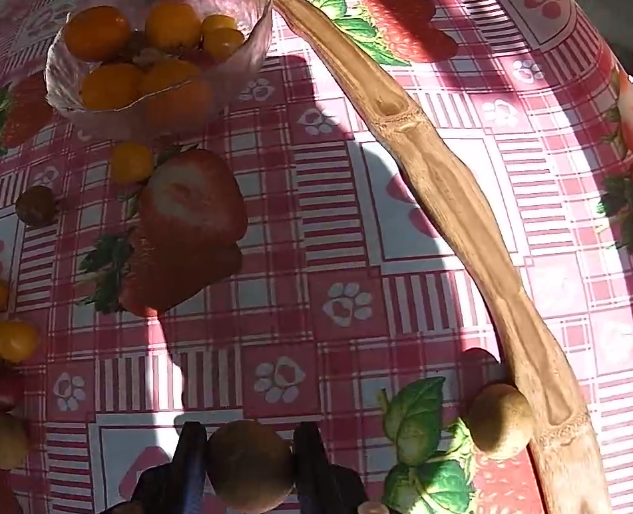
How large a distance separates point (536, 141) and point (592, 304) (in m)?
0.085

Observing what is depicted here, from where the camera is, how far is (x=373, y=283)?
0.167 meters

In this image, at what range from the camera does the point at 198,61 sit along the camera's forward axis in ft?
0.665

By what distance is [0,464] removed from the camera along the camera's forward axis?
124 millimetres

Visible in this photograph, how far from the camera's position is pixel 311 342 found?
159 mm

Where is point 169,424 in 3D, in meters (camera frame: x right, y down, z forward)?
(-0.059, 0.067, 0.149)

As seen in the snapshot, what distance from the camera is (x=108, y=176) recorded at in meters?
0.194

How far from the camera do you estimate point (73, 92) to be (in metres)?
0.179

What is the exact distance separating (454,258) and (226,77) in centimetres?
12.4

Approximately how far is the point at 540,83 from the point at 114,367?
0.265m

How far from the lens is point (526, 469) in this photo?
0.138 m

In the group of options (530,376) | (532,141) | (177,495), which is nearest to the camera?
(177,495)

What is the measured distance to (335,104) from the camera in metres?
0.202

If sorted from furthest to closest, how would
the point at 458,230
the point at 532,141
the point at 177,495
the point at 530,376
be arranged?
the point at 532,141 → the point at 458,230 → the point at 530,376 → the point at 177,495

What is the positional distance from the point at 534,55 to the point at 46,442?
0.334 metres

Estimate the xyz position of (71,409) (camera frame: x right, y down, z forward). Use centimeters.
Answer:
(-10.9, 6.6, 15.0)

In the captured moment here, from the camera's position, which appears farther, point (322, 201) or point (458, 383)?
point (322, 201)

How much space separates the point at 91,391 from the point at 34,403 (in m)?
0.036

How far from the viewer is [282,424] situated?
0.148 meters

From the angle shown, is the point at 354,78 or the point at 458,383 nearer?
the point at 458,383

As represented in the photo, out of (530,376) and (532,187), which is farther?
(532,187)

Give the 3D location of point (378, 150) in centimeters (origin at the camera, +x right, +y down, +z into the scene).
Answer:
(3.0, -5.1, 19.0)

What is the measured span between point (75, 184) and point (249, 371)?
14.1 cm
